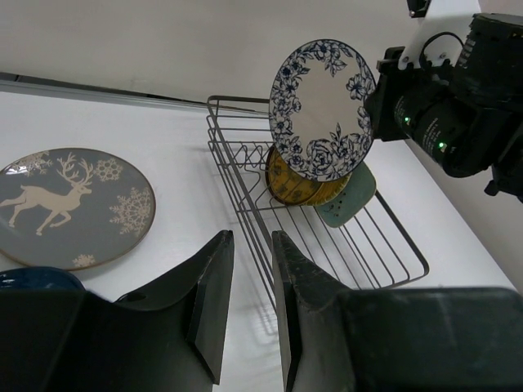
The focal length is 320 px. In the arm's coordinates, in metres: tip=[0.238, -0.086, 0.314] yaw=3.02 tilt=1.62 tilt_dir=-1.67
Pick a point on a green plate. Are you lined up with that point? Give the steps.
Green plate: at (358, 192)
Spot straight below the gripper: (168, 381)
Error right in the image: about 0.237 m
Error up in the image: about 0.270 m
Image right, in the arm's axes = (cos(yaw), sin(yaw)) = (cos(3.02), sin(3.02)) = (-0.993, 0.121)
Image up, in the arm's axes = (-sin(yaw), cos(yaw)) = (-0.121, -0.993)
Move = error right * image right + error up * image up = 0.237 * (-0.993, 0.121) + 0.270 * (-0.121, -0.993) = (-0.268, -0.239) m
New position = tip + move = (0.238, -0.086) + (-0.268, -0.239) = (-0.030, -0.325) m
Length of the move = sqrt((-0.268)^2 + (-0.239)^2) = 0.359 m
Lined up (within 0.02 m)? 0.359 >= 0.02, so no
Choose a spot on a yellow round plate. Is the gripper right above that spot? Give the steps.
Yellow round plate: at (289, 188)
Spot straight below the gripper: (168, 381)
Error right in the image: about 0.148 m
Error up in the image: about 0.313 m
Image right, in the arm's axes = (cos(yaw), sin(yaw)) = (cos(3.02), sin(3.02)) = (-0.993, 0.121)
Image up, in the arm's axes = (-sin(yaw), cos(yaw)) = (-0.121, -0.993)
Move = error right * image right + error up * image up = 0.148 * (-0.993, 0.121) + 0.313 * (-0.121, -0.993) = (-0.185, -0.293) m
New position = tip + move = (0.238, -0.086) + (-0.185, -0.293) = (0.053, -0.379) m
Length of the move = sqrt((-0.185)^2 + (-0.293)^2) = 0.347 m
Lined up (within 0.02 m)? 0.347 >= 0.02, so no
